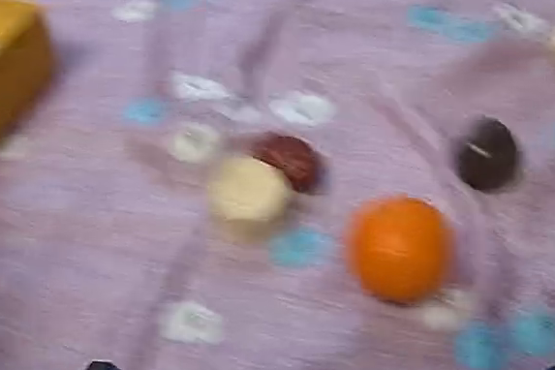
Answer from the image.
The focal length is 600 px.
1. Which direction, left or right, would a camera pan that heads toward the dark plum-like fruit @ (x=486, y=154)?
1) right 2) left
1
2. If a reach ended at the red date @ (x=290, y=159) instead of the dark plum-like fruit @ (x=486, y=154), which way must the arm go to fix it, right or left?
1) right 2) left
1
